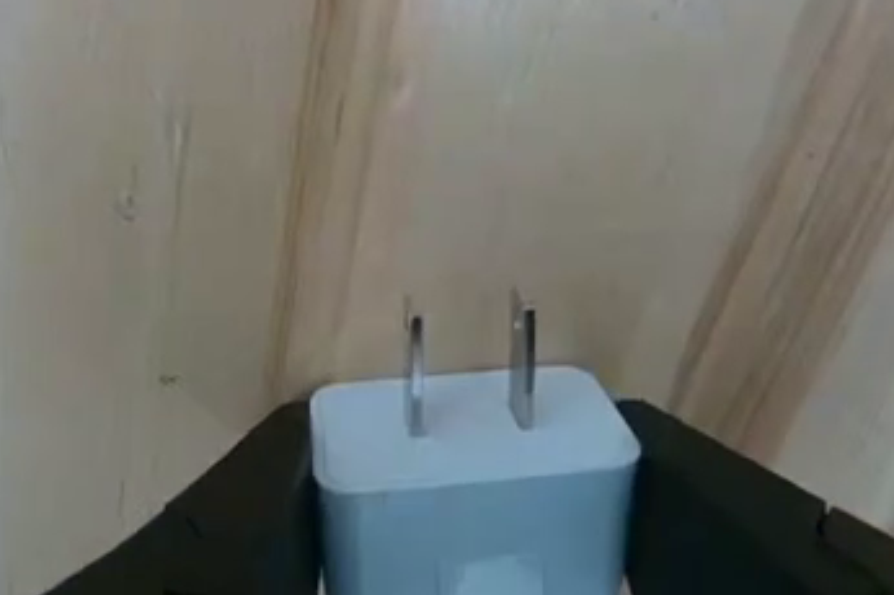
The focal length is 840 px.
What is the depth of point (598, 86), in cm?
9.2
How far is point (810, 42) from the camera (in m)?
0.09
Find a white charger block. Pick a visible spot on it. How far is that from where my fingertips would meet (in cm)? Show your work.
Where the fingertips would meet: at (478, 433), depth ≈ 11.0 cm
White charger block: at (476, 510), depth ≈ 8.4 cm
Forward = object depth - fingertip depth = 8.4 - 11.0 = -2.6 cm
Right of the fingertips ≈ -0.2 cm
Down from the fingertips ≈ 0.3 cm
Total distance = √(forward² + right² + down²) = √((-2.6)² + (-0.2)² + 0.3²) = 2.6 cm
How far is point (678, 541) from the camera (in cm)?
8.5
